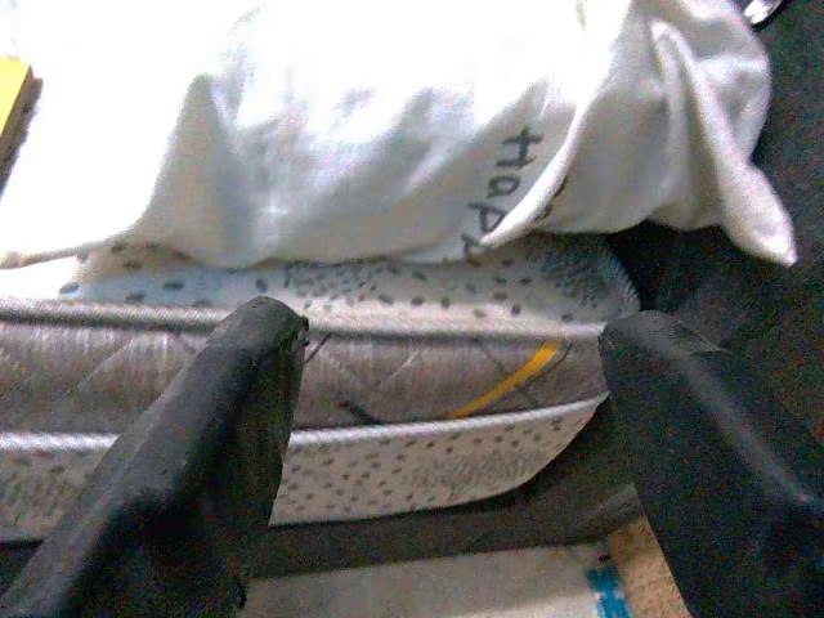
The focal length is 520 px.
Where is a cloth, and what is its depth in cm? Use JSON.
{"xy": [236, 134], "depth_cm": 21.2}
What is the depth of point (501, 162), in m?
0.238
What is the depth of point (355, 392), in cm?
28.0
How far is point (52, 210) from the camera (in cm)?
21.0
